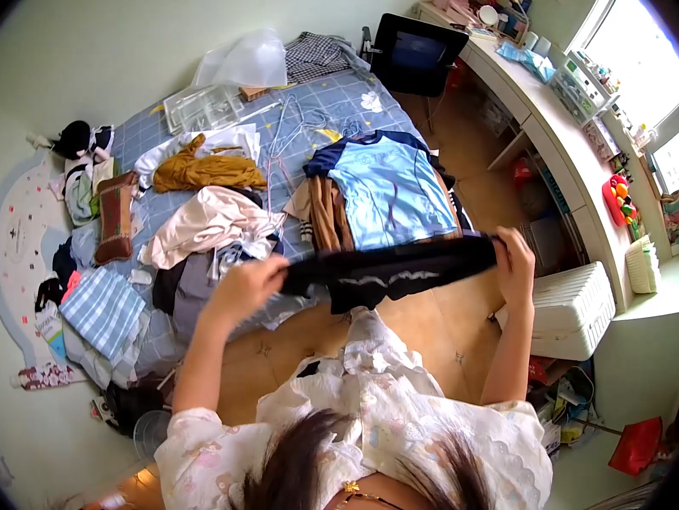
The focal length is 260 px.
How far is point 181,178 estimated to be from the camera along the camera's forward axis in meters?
1.009

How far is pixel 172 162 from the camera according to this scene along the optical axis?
1.002m

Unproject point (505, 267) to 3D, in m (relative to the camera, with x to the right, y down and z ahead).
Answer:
(0.250, 0.019, 0.336)

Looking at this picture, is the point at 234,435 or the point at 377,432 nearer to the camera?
the point at 377,432

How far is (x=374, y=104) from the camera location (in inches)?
45.60

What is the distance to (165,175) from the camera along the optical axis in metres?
1.026

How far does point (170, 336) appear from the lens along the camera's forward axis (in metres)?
0.900

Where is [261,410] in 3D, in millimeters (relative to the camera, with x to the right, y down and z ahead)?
(-134, 272, 384)

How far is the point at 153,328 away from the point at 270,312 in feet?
1.853

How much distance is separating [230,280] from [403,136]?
103.0 cm

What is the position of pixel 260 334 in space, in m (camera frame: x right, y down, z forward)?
(-0.444, 0.452, 1.384)

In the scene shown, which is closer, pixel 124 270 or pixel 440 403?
pixel 440 403

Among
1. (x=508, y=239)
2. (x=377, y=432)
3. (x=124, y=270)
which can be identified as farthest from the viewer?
(x=124, y=270)

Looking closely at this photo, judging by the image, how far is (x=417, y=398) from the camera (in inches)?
10.90

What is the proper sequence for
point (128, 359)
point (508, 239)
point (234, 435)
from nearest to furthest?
point (234, 435) → point (508, 239) → point (128, 359)

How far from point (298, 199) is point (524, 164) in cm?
166.4

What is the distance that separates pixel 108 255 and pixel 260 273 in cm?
118.1

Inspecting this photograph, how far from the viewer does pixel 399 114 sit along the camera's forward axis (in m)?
1.158

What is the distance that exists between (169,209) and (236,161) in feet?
1.363

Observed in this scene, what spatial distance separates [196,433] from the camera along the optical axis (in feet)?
0.748

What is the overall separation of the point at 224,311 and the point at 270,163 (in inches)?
36.09

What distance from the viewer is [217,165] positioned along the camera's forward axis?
1.029 meters

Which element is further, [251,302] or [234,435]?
[251,302]
